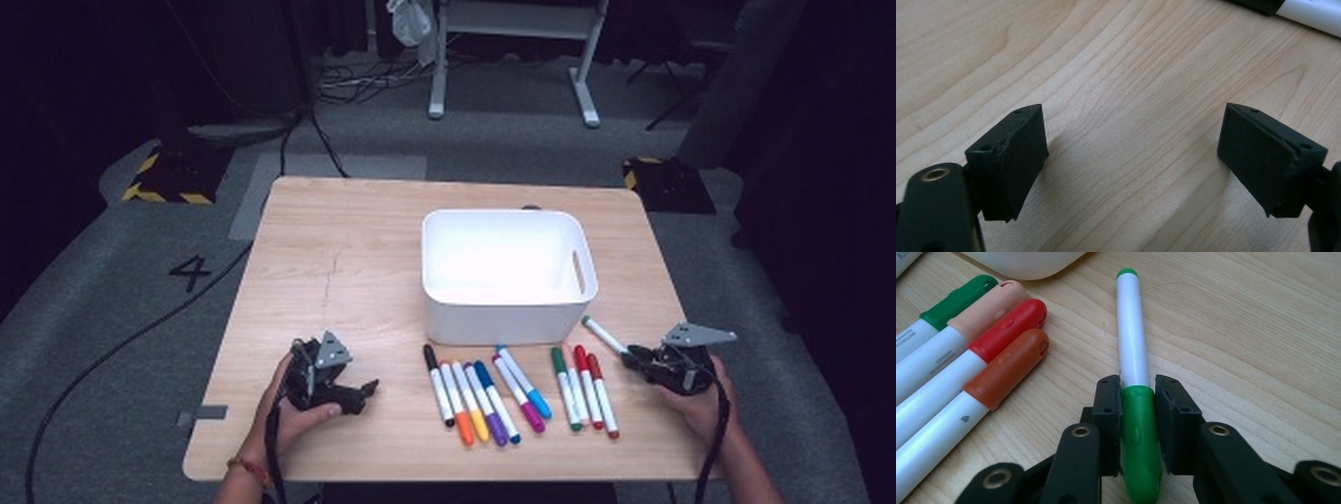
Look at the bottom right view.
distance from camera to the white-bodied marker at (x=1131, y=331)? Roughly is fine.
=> 104 mm
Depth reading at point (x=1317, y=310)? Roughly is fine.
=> 147 mm
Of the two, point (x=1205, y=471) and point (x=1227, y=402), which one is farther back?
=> Point (x=1227, y=402)
